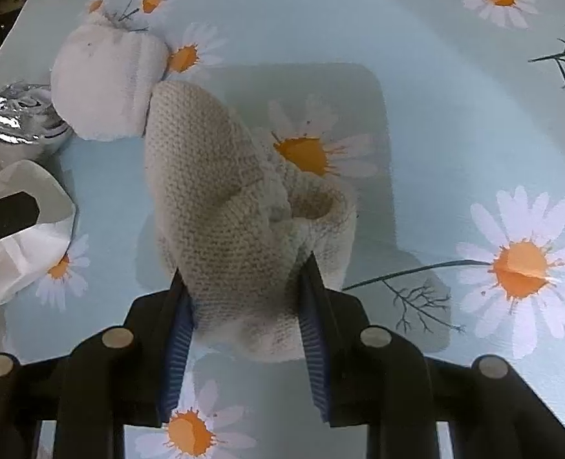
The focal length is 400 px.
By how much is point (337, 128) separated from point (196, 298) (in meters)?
0.101

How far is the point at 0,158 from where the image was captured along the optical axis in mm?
194

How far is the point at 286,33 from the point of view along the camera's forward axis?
0.190 m

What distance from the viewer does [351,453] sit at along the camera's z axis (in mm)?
140

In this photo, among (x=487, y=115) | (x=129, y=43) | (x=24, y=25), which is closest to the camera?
(x=487, y=115)

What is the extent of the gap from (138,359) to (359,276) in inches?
3.95

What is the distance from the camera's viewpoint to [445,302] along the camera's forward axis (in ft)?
0.462

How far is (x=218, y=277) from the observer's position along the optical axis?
0.108 m

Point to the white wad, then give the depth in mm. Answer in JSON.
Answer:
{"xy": [106, 81], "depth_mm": 186}

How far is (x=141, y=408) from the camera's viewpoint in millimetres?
65

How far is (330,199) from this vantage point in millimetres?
138

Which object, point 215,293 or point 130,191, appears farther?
point 130,191

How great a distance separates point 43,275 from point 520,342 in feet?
0.834

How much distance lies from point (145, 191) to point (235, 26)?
10.7 cm

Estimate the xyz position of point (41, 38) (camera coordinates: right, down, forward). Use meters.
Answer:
(-0.228, -0.176, 0.294)

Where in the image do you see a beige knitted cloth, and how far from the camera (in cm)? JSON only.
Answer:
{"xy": [227, 205], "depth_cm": 10.9}

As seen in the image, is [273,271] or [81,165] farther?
[81,165]

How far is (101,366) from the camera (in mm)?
67

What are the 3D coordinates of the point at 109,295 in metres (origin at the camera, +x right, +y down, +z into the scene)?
(-0.092, 0.038, 0.198)
